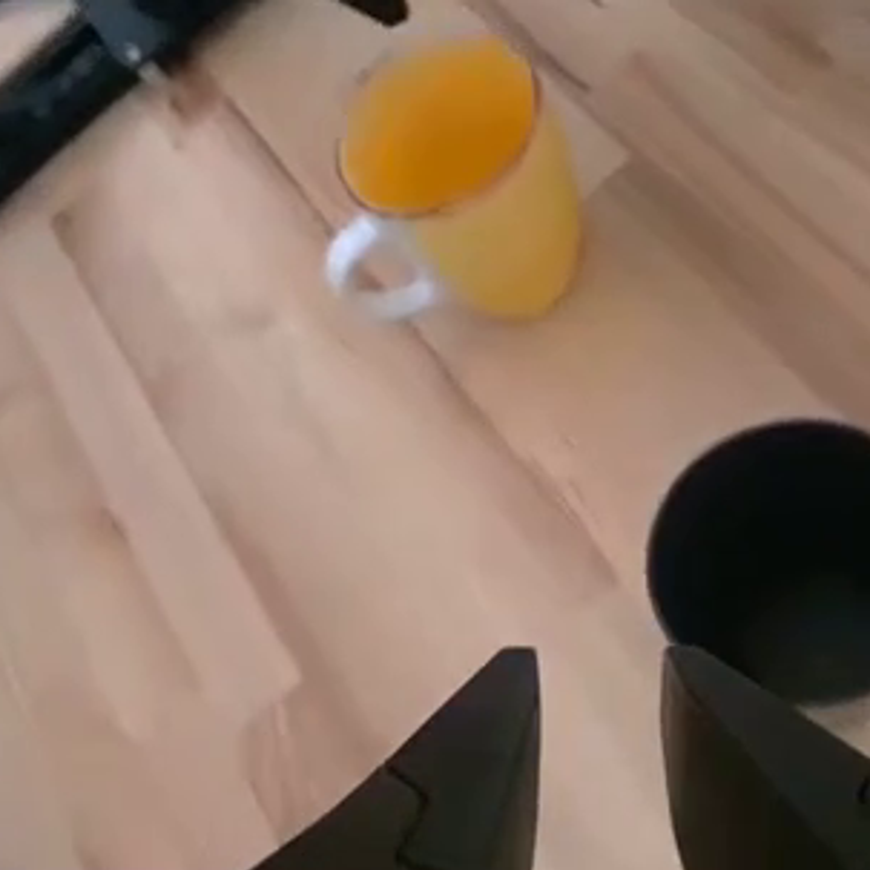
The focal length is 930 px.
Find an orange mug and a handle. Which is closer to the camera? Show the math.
Orange mug: at (509, 245), depth: about 38.5 cm
Handle: at (394, 302), depth: about 45.7 cm
Depths: 38.5 < 45.7
Closer: orange mug
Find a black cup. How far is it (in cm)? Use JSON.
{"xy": [802, 549], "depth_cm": 32.4}
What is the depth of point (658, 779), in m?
0.358
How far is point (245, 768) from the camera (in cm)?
41.7
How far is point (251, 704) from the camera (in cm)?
42.6
